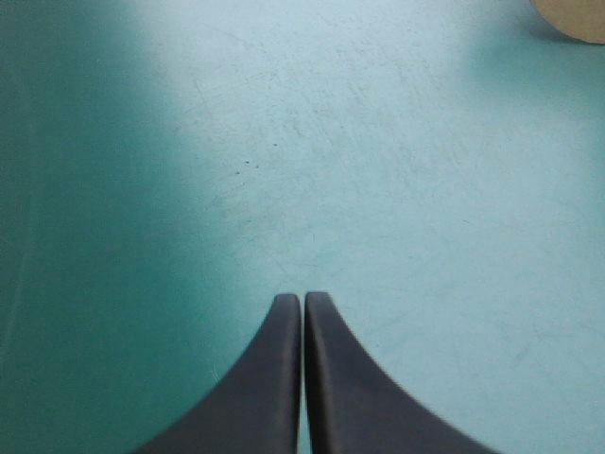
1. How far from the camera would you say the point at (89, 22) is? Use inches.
20.9
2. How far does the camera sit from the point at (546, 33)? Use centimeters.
46.7
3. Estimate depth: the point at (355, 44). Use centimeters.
47.9
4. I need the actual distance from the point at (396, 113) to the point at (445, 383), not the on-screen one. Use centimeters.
23.2
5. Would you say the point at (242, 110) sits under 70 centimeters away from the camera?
Yes
